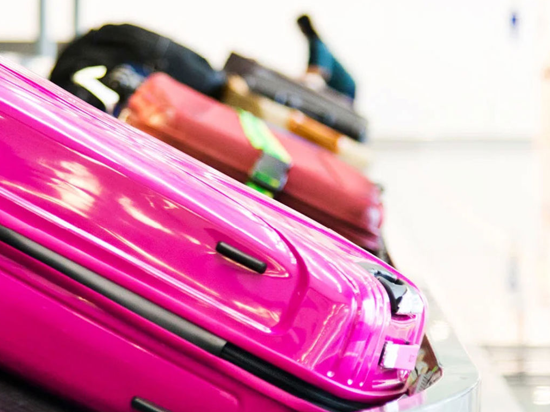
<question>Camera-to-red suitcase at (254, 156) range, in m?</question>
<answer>About 2.69 metres</answer>
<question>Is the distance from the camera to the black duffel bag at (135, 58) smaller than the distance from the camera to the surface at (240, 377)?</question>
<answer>No</answer>
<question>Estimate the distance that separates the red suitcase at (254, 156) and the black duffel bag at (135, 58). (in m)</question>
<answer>About 0.43 metres</answer>
